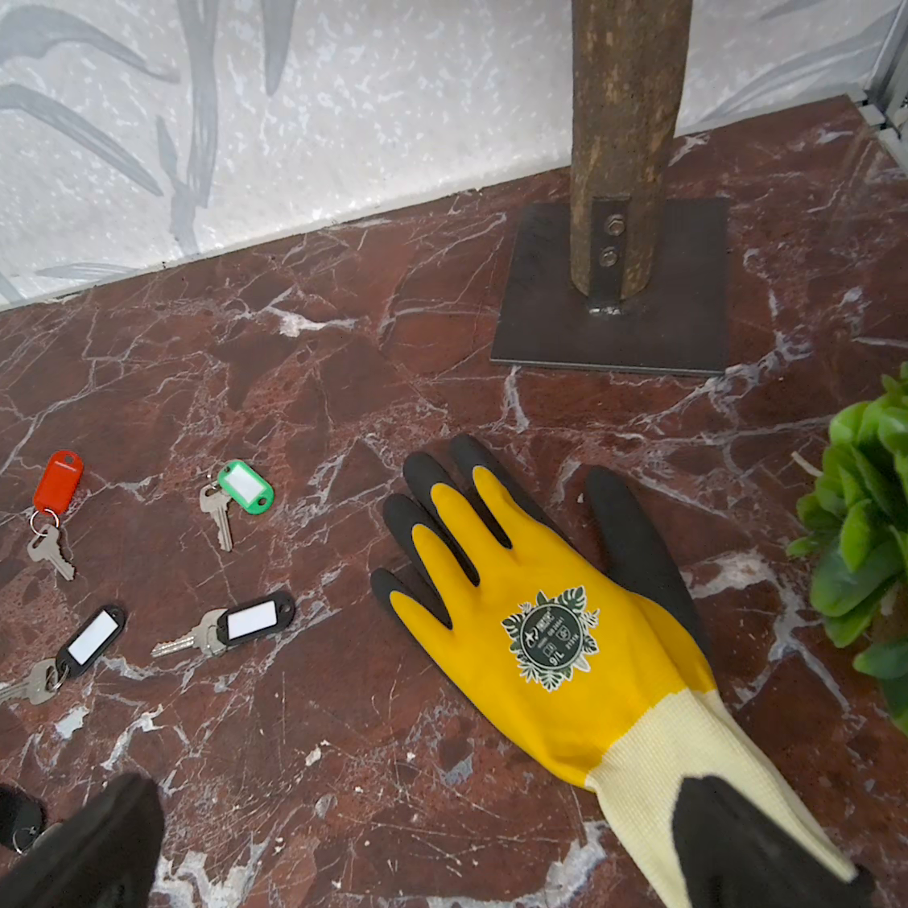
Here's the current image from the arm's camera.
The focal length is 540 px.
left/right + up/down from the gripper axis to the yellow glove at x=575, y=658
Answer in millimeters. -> 73 millimeters right, then 91 millimeters down
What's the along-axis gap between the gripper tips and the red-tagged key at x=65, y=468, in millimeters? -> around 302 millimeters
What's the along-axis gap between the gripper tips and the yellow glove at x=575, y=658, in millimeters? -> around 130 millimeters
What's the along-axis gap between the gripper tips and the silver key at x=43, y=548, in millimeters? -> around 263 millimeters
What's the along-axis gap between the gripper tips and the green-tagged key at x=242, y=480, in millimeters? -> around 271 millimeters
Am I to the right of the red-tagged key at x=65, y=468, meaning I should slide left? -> yes
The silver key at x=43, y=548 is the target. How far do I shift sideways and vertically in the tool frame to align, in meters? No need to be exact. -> 0.27 meters left, then 0.12 meters down
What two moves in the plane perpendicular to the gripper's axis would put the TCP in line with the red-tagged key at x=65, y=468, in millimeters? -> 263 millimeters left, then 80 millimeters down
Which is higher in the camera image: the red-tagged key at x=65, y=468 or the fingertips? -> the red-tagged key at x=65, y=468
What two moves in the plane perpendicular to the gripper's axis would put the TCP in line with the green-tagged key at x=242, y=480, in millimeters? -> 121 millimeters left, then 74 millimeters down
